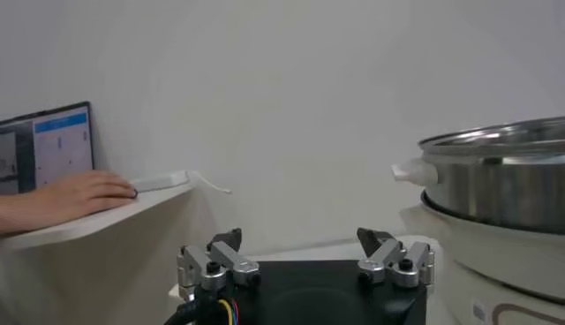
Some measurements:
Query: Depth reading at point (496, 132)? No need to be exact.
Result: Point (496, 132) sits about 44cm away.
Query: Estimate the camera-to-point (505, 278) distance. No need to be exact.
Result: The depth is 26cm.
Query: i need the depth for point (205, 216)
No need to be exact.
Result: It's about 74cm away.
